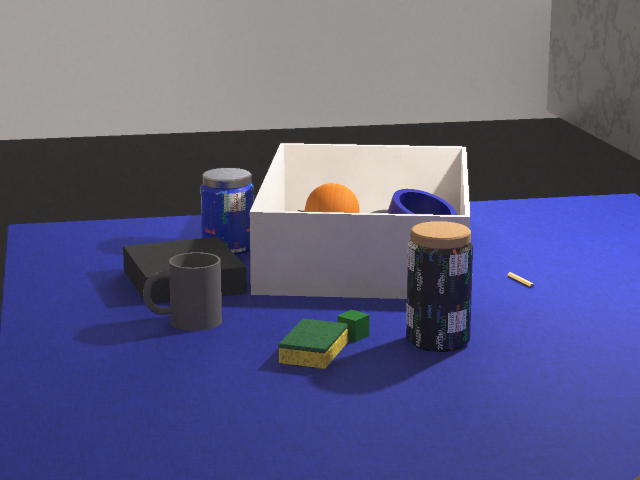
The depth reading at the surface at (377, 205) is 2.41 metres.
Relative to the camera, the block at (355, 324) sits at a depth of 1.87 metres.
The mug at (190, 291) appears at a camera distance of 1.90 metres.
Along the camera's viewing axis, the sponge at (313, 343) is 1.80 metres out.
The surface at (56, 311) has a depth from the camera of 1.98 metres.
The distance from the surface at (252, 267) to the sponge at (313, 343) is 0.27 metres.
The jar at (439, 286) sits 1.81 metres from the camera.
